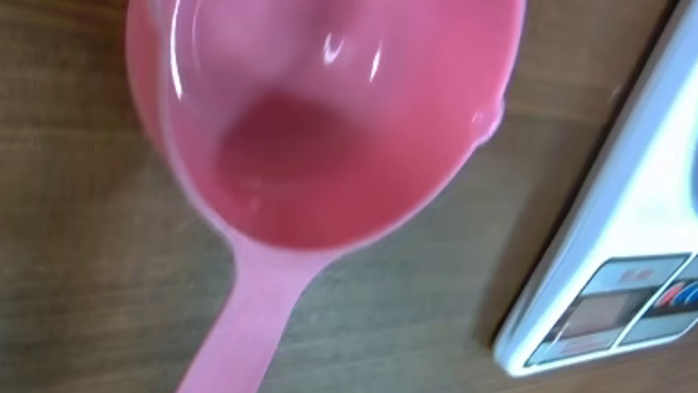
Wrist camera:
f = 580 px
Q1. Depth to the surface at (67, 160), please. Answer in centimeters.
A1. Around 11.1cm.

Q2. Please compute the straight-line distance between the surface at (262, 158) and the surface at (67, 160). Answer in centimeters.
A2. About 4.1cm.

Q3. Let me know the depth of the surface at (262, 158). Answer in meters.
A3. 0.129m.

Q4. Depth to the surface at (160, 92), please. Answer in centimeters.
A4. I'd estimate 8.4cm.

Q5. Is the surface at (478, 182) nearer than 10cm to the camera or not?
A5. no

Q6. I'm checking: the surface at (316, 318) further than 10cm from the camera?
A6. yes

